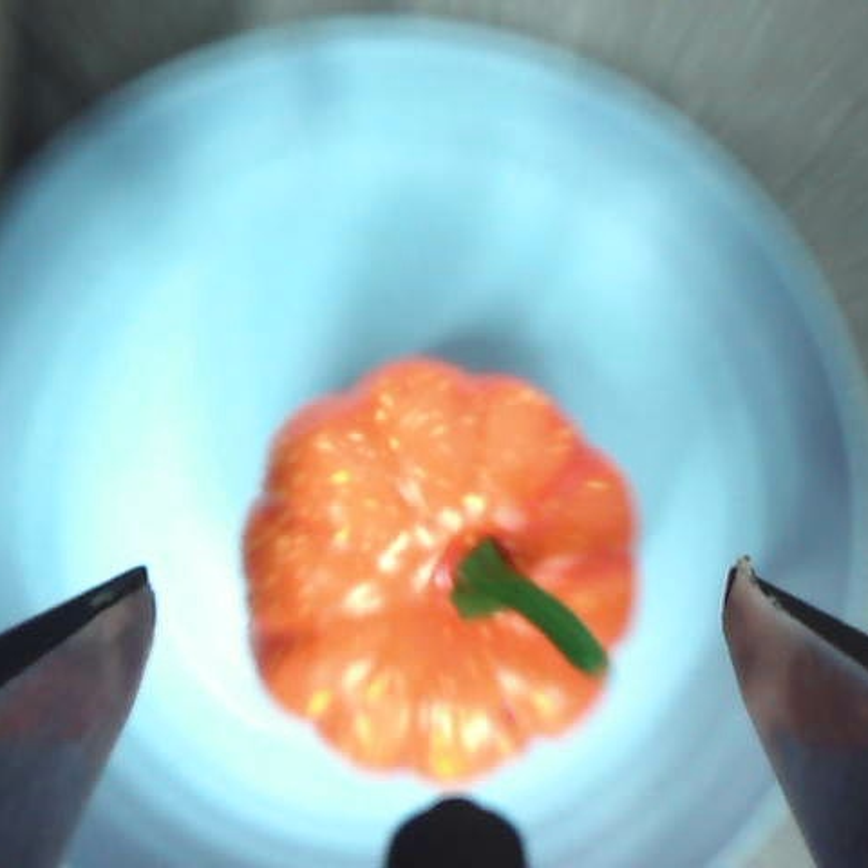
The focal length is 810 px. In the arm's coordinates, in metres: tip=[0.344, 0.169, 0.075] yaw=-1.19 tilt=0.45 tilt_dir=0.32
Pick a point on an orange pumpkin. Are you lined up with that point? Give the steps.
Orange pumpkin: at (418, 673)
Spot straight below the gripper: (441, 586)
Offset right in the image ≈ -0.004 m
Offset up in the image ≈ -0.015 m
Image right, in the arm's axes = (cos(yaw), sin(yaw)) = (cos(-1.19), sin(-1.19)) = (0.372, -0.928)
Image up, in the arm's axes = (-sin(yaw), cos(yaw)) = (0.928, 0.372)
Move = offset right · image right + offset up · image up = -0.004 · (0.372, -0.928) + (-0.015) · (0.928, 0.372) = (-0.015, -0.002) m
Target = tip + move = (0.344, 0.169) + (-0.015, -0.002) = (0.329, 0.167) m
Length of the move = √((-0.015)² + (-0.002)²) = 0.015 m
Lined up (within 0.02 m)? 0.015 < 0.02, so yes
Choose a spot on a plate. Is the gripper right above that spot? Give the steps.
Plate: at (313, 203)
Spot straight below the gripper: (441, 586)
Offset right in the image ≈ -0.030 m
Offset up in the image ≈ 0.082 m
Image right, in the arm's axes = (cos(yaw), sin(yaw)) = (cos(-1.19), sin(-1.19)) = (0.372, -0.928)
Image up, in the arm's axes = (-sin(yaw), cos(yaw)) = (0.928, 0.372)
Move = offset right · image right + offset up · image up = -0.030 · (0.372, -0.928) + 0.082 · (0.928, 0.372) = (0.065, 0.058) m
Target = tip + move = (0.344, 0.169) + (0.065, 0.058) = (0.409, 0.227) m
Length of the move = √(0.065² + 0.058²) = 0.087 m
Lined up (within 0.02 m)? 0.087 ≥ 0.02, so no
